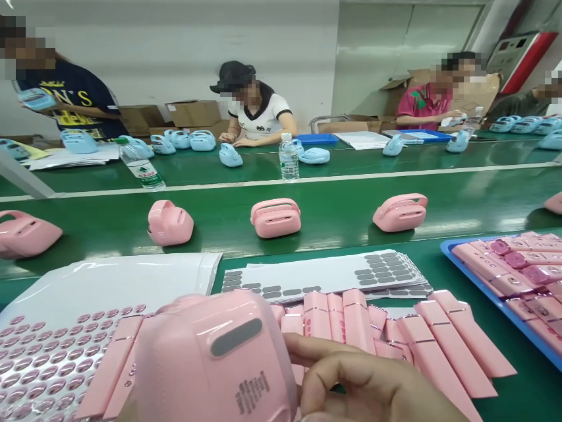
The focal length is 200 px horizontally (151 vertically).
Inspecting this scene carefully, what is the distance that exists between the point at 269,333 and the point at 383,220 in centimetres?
41.7

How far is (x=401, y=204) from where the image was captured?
1.429ft

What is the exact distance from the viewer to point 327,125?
195.2 cm

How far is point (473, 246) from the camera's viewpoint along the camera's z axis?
35.6 cm

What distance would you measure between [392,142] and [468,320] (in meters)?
0.94

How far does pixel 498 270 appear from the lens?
313 millimetres

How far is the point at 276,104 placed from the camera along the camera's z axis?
45.68 inches

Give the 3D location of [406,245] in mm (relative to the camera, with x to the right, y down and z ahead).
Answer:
(309, 111, 475)

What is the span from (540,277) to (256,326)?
1.476ft

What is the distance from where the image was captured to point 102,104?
48.04 inches

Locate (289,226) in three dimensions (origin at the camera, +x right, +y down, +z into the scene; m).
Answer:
(0.021, 0.046, 0.471)

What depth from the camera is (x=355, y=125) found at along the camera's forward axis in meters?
1.79

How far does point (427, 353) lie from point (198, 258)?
41.0 cm

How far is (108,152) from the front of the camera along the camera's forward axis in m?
1.17

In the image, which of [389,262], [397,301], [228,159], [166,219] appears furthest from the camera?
[228,159]

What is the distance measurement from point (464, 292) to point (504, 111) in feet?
7.03

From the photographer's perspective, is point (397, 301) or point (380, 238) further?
point (380, 238)

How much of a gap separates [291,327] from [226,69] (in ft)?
4.46

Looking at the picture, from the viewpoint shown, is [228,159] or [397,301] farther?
[228,159]

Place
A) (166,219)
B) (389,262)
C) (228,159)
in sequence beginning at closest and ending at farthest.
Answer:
(389,262), (166,219), (228,159)

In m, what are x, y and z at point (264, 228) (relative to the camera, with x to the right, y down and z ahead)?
(-0.034, 0.051, 0.465)

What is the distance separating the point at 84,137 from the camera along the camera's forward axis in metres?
1.14

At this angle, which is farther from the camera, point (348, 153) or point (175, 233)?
point (348, 153)
